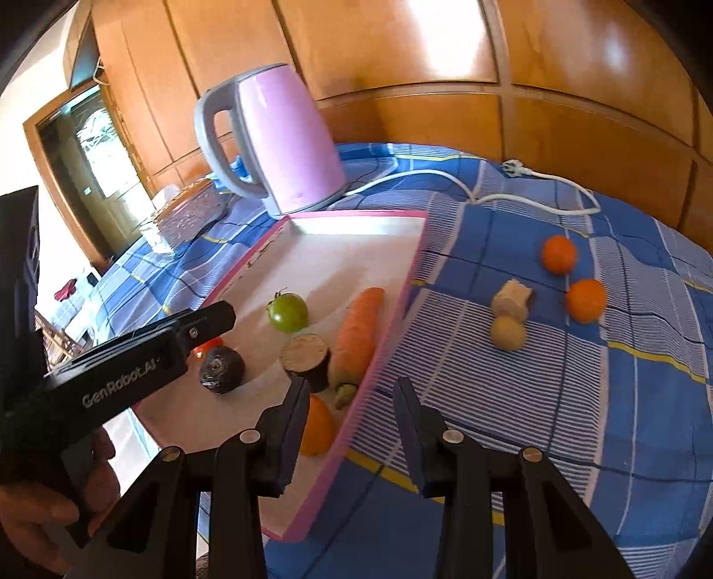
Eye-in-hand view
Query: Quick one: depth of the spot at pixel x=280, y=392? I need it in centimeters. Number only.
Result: 19.4
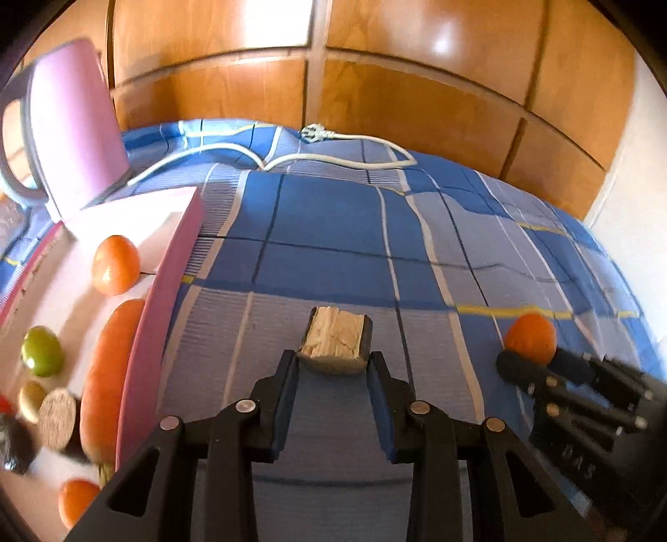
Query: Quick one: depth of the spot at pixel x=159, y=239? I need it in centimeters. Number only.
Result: 16.8
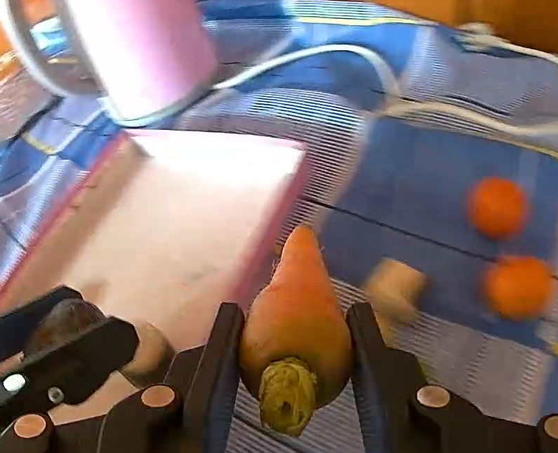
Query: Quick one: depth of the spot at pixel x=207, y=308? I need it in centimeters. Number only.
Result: 26.9
